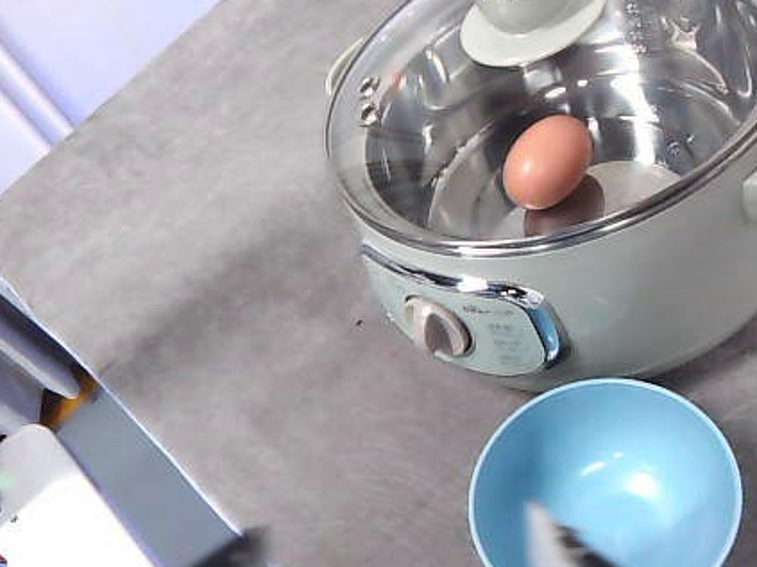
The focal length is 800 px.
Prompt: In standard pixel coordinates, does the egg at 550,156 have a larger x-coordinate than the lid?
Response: no

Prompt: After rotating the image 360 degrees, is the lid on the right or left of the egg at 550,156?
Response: right

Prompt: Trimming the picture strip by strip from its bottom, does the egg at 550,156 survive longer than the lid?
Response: no

